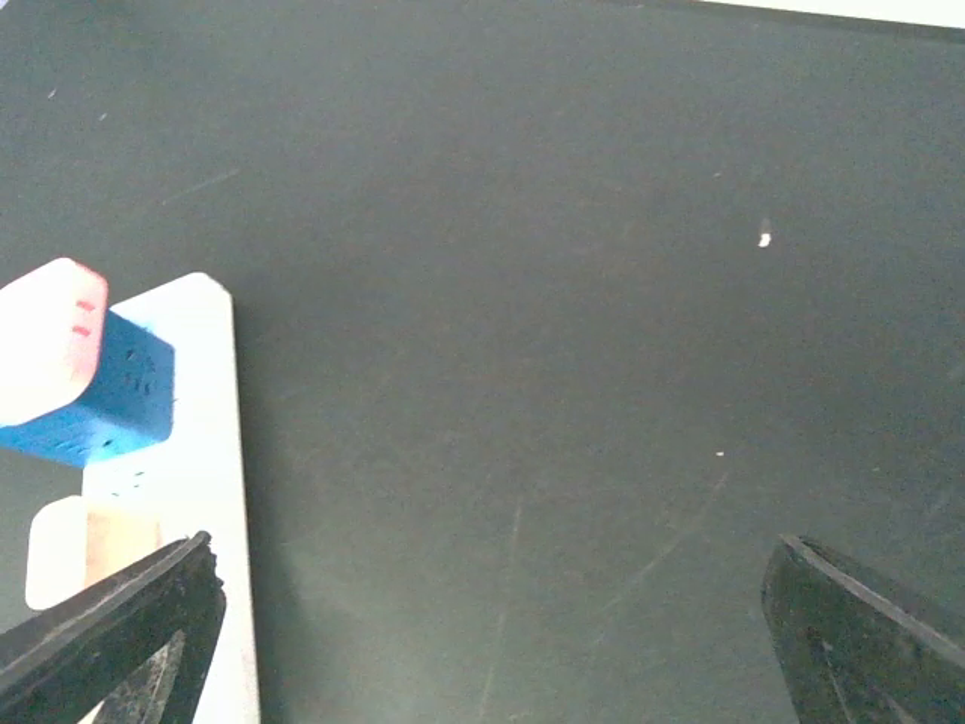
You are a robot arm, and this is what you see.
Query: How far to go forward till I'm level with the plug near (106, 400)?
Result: 6 inches
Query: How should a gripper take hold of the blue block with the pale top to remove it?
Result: Grip its sides and pull straight out.
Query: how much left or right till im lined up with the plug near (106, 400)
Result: left 7 inches
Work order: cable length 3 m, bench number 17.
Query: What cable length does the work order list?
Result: 3 m
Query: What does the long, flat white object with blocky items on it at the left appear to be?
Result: It appears to be a power strip.
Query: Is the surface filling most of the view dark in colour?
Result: Yes, most of the view is a dark surface.
